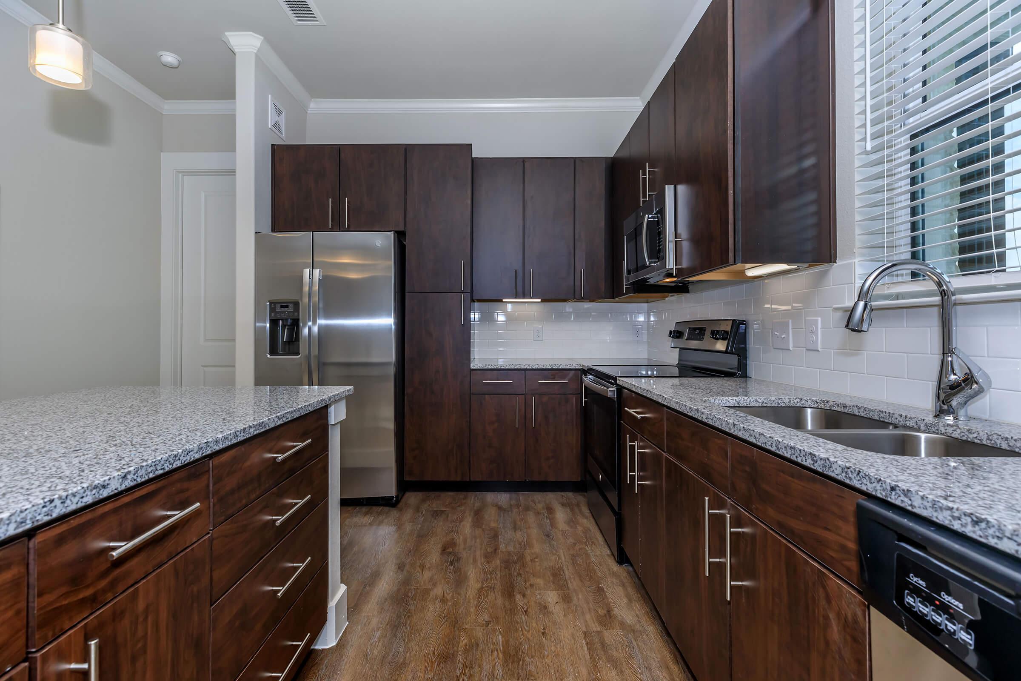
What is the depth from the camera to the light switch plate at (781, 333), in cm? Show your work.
Edge pixels: (782, 320), (782, 349)
Physical size parallel to the image plane: about 12.0 cm
Size in pixels = 349 - 320 = 29 px
Focal length: about 450 px
Depth = focal length * physical size / size in pixels = 450 * 12.0 / 29 = 186.2 cm
